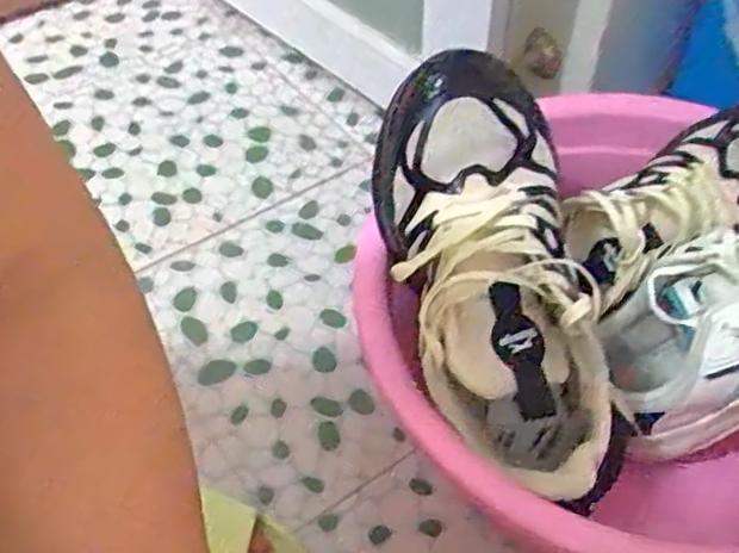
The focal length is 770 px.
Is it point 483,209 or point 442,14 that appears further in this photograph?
point 442,14

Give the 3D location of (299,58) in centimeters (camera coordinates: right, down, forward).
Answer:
(-8.7, -27.0, 95.7)

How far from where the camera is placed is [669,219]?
0.558 metres

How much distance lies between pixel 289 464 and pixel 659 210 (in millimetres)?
341

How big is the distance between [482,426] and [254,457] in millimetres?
221

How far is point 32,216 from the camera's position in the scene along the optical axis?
0.258 meters

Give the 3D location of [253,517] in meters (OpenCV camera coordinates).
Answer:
(-0.081, 0.168, 0.536)

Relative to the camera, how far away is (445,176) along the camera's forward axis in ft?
1.561

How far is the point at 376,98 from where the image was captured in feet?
2.930

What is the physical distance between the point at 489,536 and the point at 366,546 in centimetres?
9.1

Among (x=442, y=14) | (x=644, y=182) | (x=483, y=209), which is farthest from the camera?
(x=442, y=14)

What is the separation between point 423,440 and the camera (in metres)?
0.447

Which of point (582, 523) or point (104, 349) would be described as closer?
point (104, 349)

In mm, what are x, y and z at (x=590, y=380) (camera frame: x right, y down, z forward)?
(127, 60, 441)

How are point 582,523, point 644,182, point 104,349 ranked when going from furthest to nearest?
point 644,182
point 582,523
point 104,349

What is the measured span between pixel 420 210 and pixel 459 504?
0.783 ft

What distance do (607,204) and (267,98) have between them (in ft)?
1.620

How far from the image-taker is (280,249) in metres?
0.759

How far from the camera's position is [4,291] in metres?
0.250

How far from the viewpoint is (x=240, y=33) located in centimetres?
101.6

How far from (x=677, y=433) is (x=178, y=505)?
39.5cm

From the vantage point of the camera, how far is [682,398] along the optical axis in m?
0.510

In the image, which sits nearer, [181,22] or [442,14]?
[181,22]
